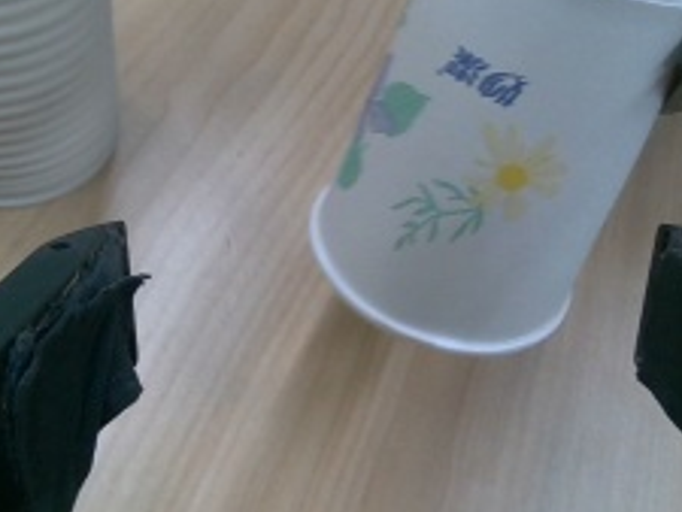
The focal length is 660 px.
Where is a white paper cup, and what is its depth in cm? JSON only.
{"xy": [556, 7], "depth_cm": 11.6}
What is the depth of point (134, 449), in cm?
18.1
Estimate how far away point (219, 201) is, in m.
0.229
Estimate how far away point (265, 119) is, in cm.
25.3
